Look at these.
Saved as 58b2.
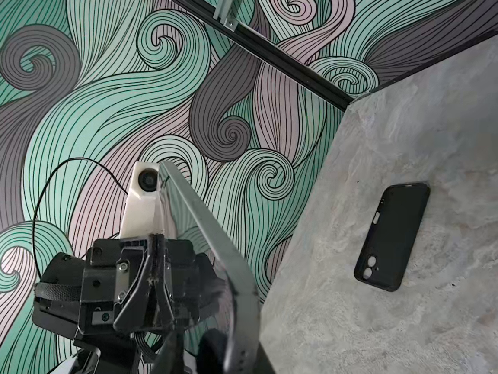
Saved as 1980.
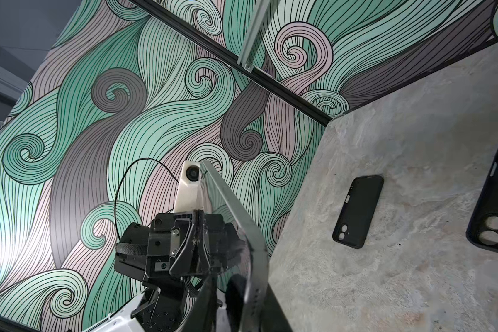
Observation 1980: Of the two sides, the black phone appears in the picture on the right.
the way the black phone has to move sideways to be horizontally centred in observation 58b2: left.
